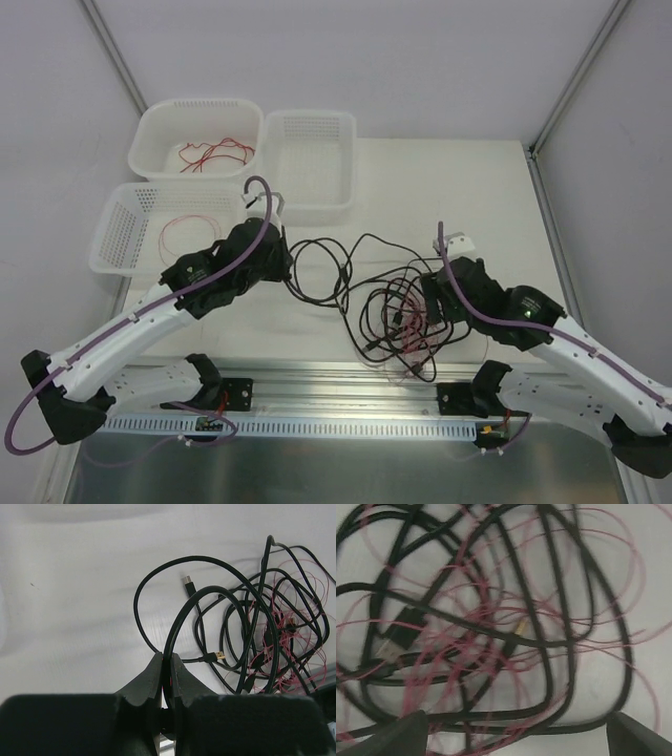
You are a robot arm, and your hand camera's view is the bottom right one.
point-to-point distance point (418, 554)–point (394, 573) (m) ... 0.02
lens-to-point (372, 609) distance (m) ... 0.31
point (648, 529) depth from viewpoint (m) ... 0.32
